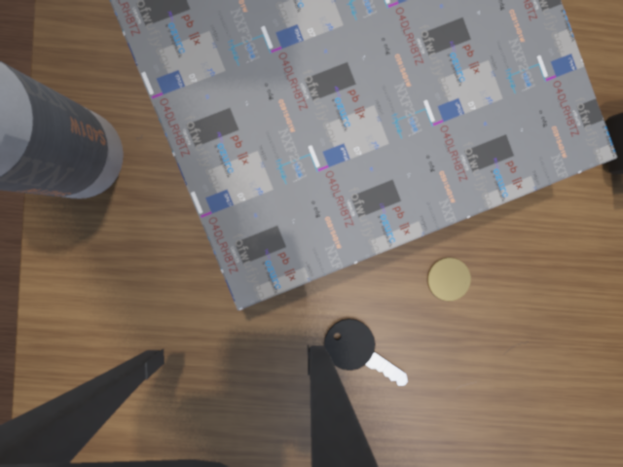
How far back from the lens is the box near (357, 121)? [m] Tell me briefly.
The depth is 0.148 metres.
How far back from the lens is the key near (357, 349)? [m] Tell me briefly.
The depth is 0.190 metres.
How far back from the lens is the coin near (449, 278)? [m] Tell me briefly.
The depth is 0.192 metres.
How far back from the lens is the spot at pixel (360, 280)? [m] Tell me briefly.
The depth is 0.192 metres.
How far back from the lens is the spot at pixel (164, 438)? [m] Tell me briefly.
The depth is 0.191 metres.
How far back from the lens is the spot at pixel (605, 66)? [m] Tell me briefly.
The depth is 0.194 metres.
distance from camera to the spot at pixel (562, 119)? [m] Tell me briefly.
0.151 metres from the camera.
